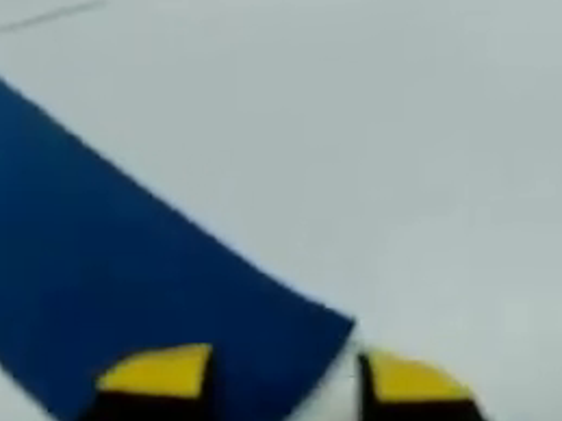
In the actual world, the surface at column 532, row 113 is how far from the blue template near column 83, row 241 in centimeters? 22.3
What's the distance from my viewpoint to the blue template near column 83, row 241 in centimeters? 18.6
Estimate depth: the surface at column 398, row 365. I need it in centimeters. 10.2
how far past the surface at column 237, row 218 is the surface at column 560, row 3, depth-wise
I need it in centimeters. 8.7
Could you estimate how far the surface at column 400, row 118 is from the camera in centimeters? 21.4
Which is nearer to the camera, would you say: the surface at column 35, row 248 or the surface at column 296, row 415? surface at column 296, row 415
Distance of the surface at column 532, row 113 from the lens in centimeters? 20.4
